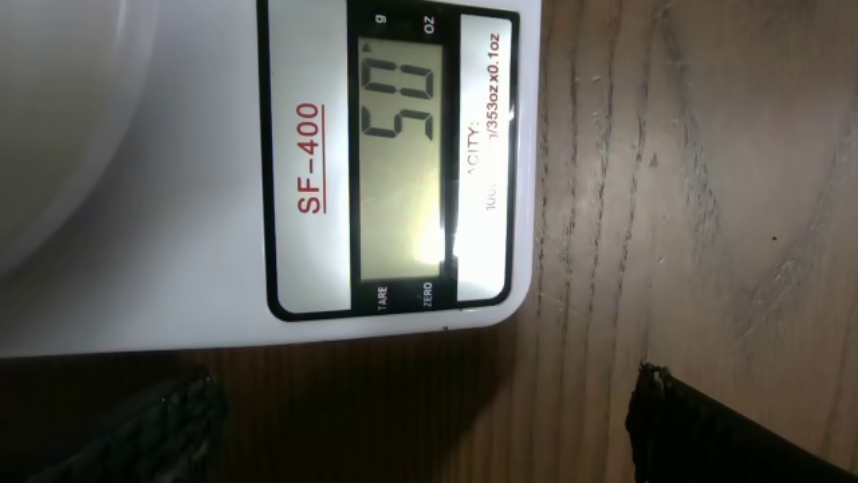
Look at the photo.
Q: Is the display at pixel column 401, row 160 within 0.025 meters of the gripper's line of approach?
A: no
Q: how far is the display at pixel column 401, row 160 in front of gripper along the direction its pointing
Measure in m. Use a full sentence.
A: For the fingertips to be even with the display at pixel column 401, row 160, the arm must advance 0.023 meters.
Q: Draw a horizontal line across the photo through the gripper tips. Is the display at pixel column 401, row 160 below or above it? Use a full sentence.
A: The display at pixel column 401, row 160 appears above the gripper tips in the photo.
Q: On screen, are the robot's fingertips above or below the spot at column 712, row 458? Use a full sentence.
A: The robot's fingertips appear above the spot at column 712, row 458 in the photo.
